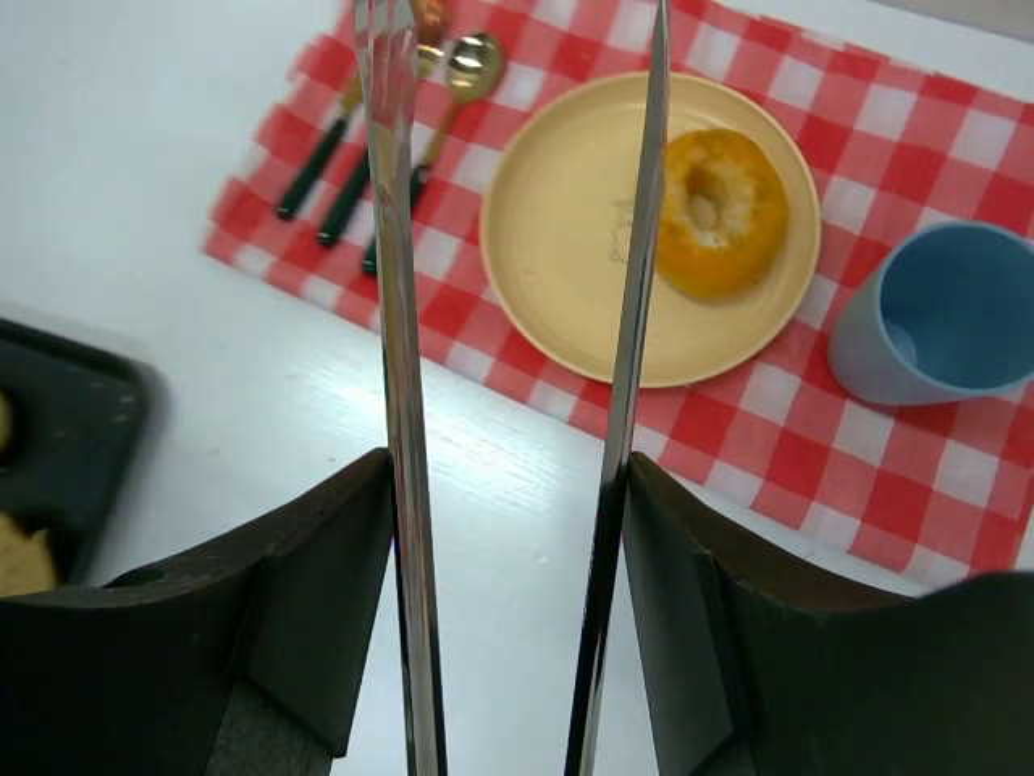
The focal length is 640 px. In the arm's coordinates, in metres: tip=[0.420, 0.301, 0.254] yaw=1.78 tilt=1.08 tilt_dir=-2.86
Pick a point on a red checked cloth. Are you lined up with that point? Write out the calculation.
Red checked cloth: at (840, 469)
Where the gripper would land, going straight down: (574, 495)
Error right in the image ≈ 0.151 m
Error up in the image ≈ 0.014 m
Image right, in the arm's axes = (cos(yaw), sin(yaw)) = (cos(1.78), sin(1.78)) = (-0.208, 0.978)
Image up, in the arm's axes = (-sin(yaw), cos(yaw)) = (-0.978, -0.208)
Move = error right * image right + error up * image up = 0.151 * (-0.208, 0.978) + 0.014 * (-0.978, -0.208) = (-0.045, 0.145) m
Goal = tip + move = (0.420, 0.301) + (-0.045, 0.145) = (0.375, 0.446) m
Distance to move = sqrt((-0.045)^2 + 0.145^2) = 0.152 m
Lined up (within 0.02 m)? 0.152 >= 0.02, so no
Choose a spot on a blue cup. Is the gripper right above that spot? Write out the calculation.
Blue cup: at (945, 316)
Where the gripper would land, going straight down: (574, 495)
Error right in the image ≈ 0.197 m
Error up in the image ≈ 0.090 m
Image right, in the arm's axes = (cos(yaw), sin(yaw)) = (cos(1.78), sin(1.78)) = (-0.208, 0.978)
Image up, in the arm's axes = (-sin(yaw), cos(yaw)) = (-0.978, -0.208)
Move = error right * image right + error up * image up = 0.197 * (-0.208, 0.978) + 0.090 * (-0.978, -0.208) = (-0.129, 0.174) m
Goal = tip + move = (0.420, 0.301) + (-0.129, 0.174) = (0.291, 0.475) m
Distance to move = sqrt((-0.129)^2 + 0.174^2) = 0.217 m
Lined up (within 0.02 m)? 0.217 >= 0.02, so no
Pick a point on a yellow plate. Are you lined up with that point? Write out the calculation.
Yellow plate: at (550, 275)
Where the gripper would land, going straight down: (574, 495)
Error right in the image ≈ -0.013 m
Error up in the image ≈ 0.134 m
Image right, in the arm's axes = (cos(yaw), sin(yaw)) = (cos(1.78), sin(1.78)) = (-0.208, 0.978)
Image up, in the arm's axes = (-sin(yaw), cos(yaw)) = (-0.978, -0.208)
Move = error right * image right + error up * image up = -0.013 * (-0.208, 0.978) + 0.134 * (-0.978, -0.208) = (-0.128, -0.041) m
Goal = tip + move = (0.420, 0.301) + (-0.128, -0.041) = (0.292, 0.260) m
Distance to move = sqrt((-0.128)^2 + (-0.041)^2) = 0.134 m
Lined up (within 0.02 m)? 0.134 >= 0.02, so no
